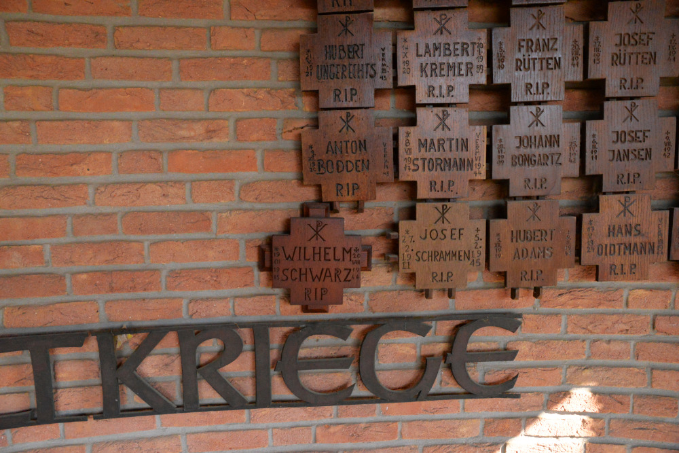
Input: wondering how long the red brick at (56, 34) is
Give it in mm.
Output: Best guess, 235 millimeters.
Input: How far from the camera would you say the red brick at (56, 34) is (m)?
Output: Estimated at 1.060 meters.
